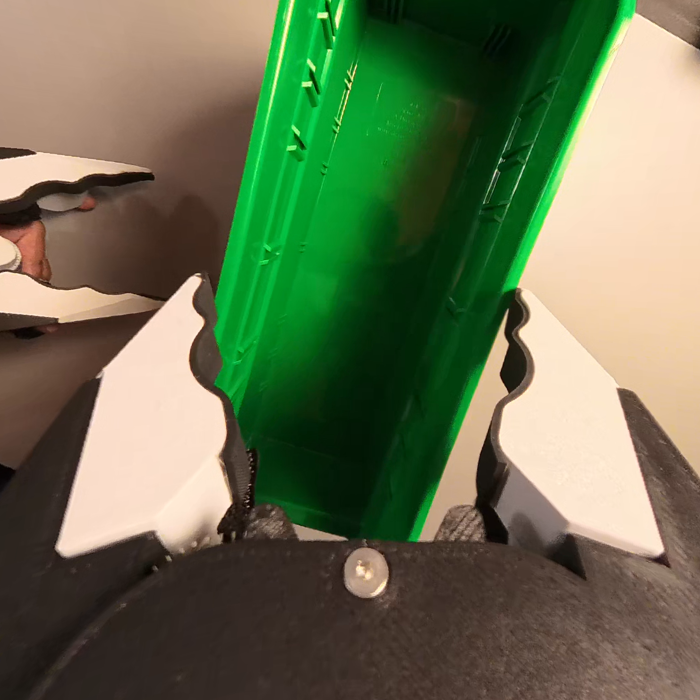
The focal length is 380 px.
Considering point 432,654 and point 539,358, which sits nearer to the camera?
point 432,654

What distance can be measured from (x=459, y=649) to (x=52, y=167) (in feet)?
1.052

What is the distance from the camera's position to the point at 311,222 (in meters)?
0.208

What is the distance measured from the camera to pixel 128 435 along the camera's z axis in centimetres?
7.7

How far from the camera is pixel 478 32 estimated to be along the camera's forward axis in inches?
6.64

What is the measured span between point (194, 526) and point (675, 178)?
1.267 feet

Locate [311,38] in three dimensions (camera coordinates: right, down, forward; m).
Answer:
(-0.014, -0.115, 0.128)

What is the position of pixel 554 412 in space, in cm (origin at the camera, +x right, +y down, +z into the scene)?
(4.3, 1.2, 8.0)

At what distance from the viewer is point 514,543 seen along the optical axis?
0.074 meters

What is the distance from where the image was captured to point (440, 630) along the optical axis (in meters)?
0.049

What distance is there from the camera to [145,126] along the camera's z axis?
28.3 cm

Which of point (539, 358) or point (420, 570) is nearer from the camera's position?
point (420, 570)

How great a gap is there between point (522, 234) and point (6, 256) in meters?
0.305

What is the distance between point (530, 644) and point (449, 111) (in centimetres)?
21.7

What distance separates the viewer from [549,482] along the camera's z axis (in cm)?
6.8

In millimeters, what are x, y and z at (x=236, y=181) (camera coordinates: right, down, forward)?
(-88, -136, 293)

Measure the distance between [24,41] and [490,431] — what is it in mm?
408

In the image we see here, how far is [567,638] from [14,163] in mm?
335

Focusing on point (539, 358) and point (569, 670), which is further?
point (539, 358)

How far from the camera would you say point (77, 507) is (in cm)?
6.6

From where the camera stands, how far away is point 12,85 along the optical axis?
0.278m
